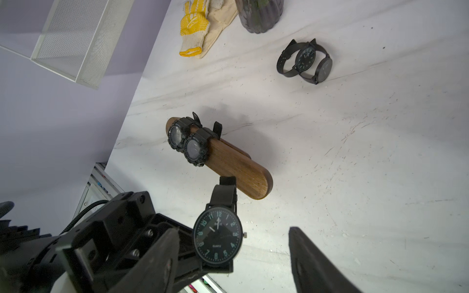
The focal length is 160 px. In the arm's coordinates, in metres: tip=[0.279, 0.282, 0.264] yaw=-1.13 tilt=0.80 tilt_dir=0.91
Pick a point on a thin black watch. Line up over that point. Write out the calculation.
Thin black watch: at (218, 238)
Spot straight below the gripper: (287, 201)
Gap right in the image ≈ -0.027 m
Gap up in the image ≈ -0.012 m
Image right, in the arm's axes = (cos(yaw), sin(yaw)) = (cos(-1.13), sin(-1.13)) = (0.427, -0.904)
Image up, in the arm's axes = (-sin(yaw), cos(yaw)) = (0.904, 0.427)
Move = gap right × image right + gap up × image up = -0.027 × (0.427, -0.904) + (-0.012) × (0.904, 0.427) = (-0.022, 0.019) m
Target = tip + move = (0.279, 0.282) + (-0.022, 0.019) = (0.257, 0.301) m
Distance to move = √((-0.022)² + 0.019²) = 0.029 m
Lined up to begin with (within 0.02 m)? 0.029 ≥ 0.02, so no
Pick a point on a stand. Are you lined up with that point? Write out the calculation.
Stand: at (236, 167)
Spot straight below the gripper: (287, 201)
Gap right in the image ≈ -0.067 m
Gap up in the image ≈ 0.054 m
Image right, in the arm's axes = (cos(yaw), sin(yaw)) = (cos(-1.13), sin(-1.13)) = (0.427, -0.904)
Image up, in the arm's axes = (-sin(yaw), cos(yaw)) = (0.904, 0.427)
Move = gap right × image right + gap up × image up = -0.067 × (0.427, -0.904) + 0.054 × (0.904, 0.427) = (0.020, 0.084) m
Target = tip + move = (0.279, 0.282) + (0.020, 0.084) = (0.299, 0.366) m
Distance to move = √(0.020² + 0.084²) = 0.086 m
Lined up (within 0.02 m)? 0.086 ≥ 0.02, so no
